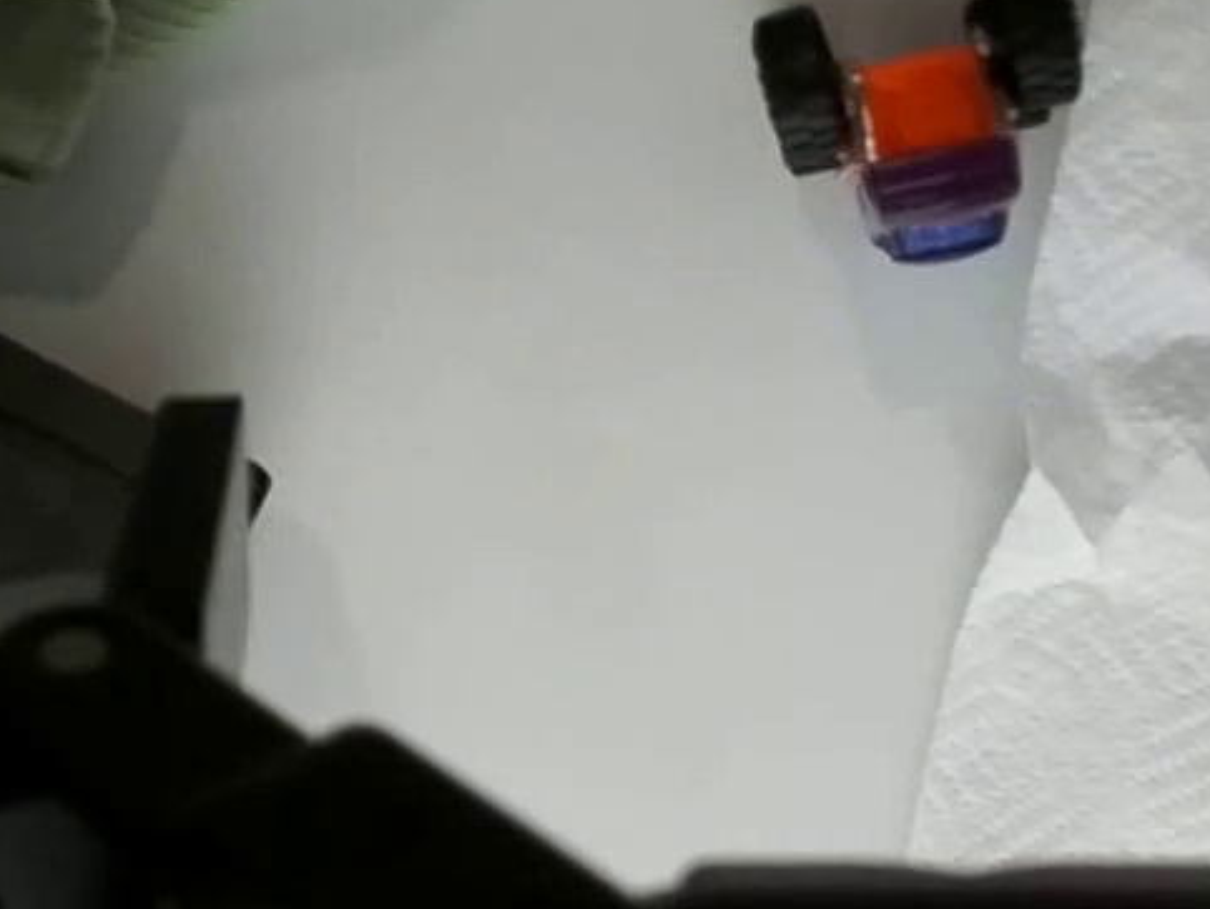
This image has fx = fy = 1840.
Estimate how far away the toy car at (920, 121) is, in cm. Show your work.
Actual size ≈ 5.2 cm
Edge pixels: (780, 155), (1081, 83)
Apparent size = sqrt((1081 - 780)^2 + (155 - 83)^2) = 309 px
Depth = focal length * actual size / apparent size = 1840 * 5.2 / 309 = 31.0 cm
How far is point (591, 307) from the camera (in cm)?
40.1
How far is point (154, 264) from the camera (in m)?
0.414
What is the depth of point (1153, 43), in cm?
35.5
